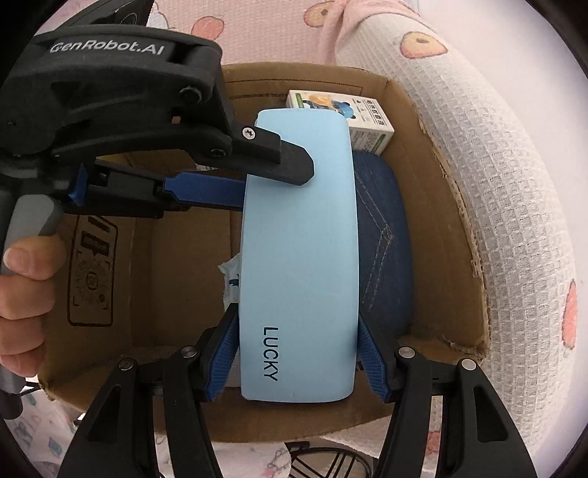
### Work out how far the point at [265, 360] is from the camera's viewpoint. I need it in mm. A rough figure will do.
~96mm

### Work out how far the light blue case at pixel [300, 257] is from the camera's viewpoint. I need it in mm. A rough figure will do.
~105mm

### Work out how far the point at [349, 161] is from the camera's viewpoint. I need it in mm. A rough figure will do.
~116mm

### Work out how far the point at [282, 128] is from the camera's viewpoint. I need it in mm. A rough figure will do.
~121mm

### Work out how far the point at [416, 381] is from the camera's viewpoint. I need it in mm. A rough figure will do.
~56mm

